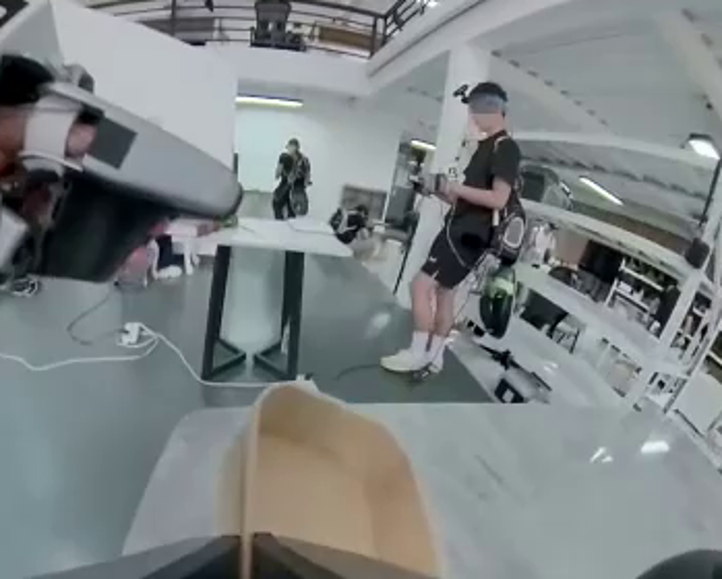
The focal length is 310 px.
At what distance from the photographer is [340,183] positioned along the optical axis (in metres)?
5.556

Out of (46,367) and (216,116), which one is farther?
(216,116)

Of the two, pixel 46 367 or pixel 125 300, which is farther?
pixel 125 300

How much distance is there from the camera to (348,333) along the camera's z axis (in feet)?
7.437

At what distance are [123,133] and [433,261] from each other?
184.3 centimetres

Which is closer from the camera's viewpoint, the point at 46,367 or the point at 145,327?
the point at 46,367

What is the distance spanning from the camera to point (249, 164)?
16.176 feet

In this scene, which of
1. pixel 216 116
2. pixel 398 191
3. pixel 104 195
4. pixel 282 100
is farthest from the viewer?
pixel 398 191

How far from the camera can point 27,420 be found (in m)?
0.745

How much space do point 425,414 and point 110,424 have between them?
4.189 feet

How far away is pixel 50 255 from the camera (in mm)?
126

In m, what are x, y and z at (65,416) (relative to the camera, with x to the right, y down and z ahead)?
(-1.240, 0.477, 0.856)

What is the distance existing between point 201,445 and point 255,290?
2644 millimetres

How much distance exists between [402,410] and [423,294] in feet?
5.233

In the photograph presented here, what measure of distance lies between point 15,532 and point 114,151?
1.215 metres

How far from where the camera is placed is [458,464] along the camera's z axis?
0.314 meters

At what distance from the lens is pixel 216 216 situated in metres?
0.149

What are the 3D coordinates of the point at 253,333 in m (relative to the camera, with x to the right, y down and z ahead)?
(-0.696, 0.276, 1.981)

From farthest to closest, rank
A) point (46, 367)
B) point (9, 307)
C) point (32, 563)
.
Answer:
1. point (9, 307)
2. point (46, 367)
3. point (32, 563)

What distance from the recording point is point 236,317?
7.067ft

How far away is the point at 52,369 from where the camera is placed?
1084mm

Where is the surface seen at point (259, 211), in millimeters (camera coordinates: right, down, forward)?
(-1611, -1357, 5209)

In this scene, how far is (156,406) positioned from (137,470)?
37.1 cm
